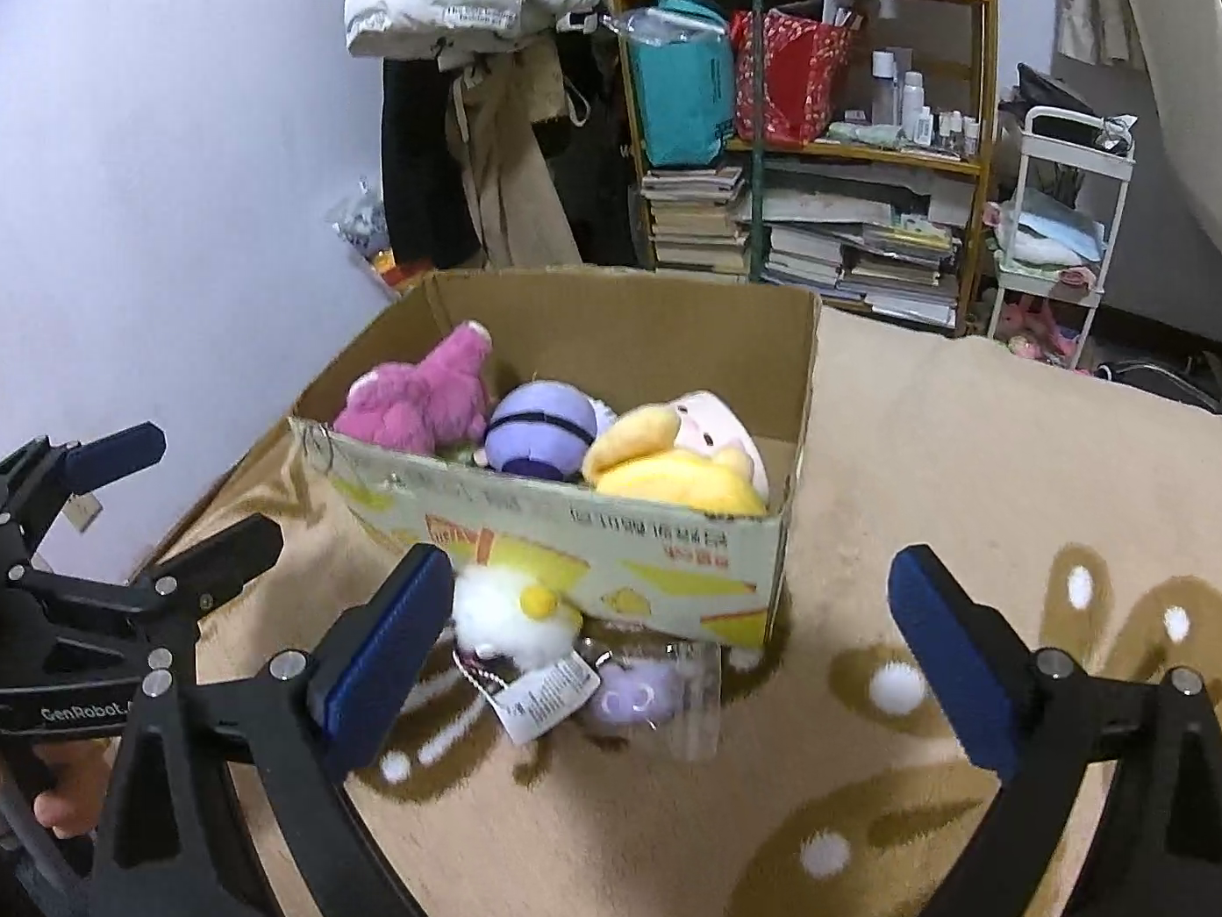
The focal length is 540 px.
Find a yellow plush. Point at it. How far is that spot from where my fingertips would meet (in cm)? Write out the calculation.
Where the fingertips would meet: at (675, 546), depth ≈ 12.9 cm
Yellow plush: at (637, 462), depth ≈ 19.6 cm
Forward = object depth − fingertip depth = 19.6 − 12.9 = 6.7 cm
Right of the fingertips ≈ -1.3 cm
Down from the fingertips ≈ -1.3 cm
Distance = √(forward² + right² + down²) = √(6.7² + (-1.3)² + (-1.3)²) = 6.9 cm
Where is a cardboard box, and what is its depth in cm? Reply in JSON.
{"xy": [632, 339], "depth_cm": 31.2}
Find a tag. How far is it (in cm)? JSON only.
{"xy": [530, 706], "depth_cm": 21.5}
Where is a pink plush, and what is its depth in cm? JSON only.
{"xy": [427, 405], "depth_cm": 26.5}
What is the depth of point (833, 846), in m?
0.159
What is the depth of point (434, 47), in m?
0.703
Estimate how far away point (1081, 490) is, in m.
0.276
